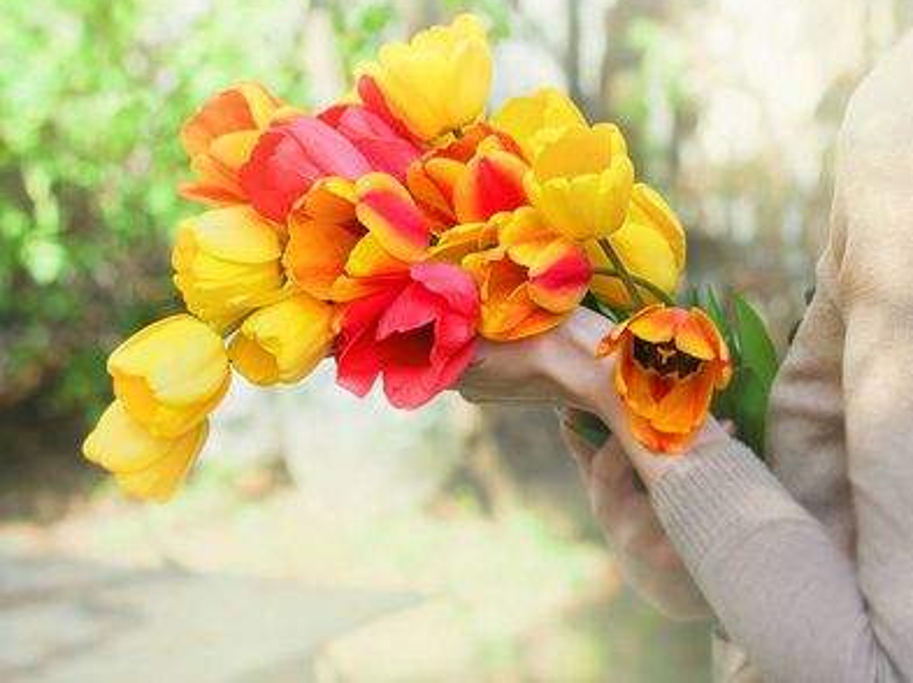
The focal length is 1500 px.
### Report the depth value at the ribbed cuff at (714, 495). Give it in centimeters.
77.4 cm

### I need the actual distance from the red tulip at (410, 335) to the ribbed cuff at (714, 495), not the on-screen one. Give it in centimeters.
17.7 cm

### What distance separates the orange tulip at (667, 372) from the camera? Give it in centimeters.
76.3 cm

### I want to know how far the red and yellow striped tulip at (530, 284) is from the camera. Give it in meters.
0.714 m

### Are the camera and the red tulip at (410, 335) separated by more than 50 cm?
Yep

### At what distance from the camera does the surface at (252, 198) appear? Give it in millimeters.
755 mm

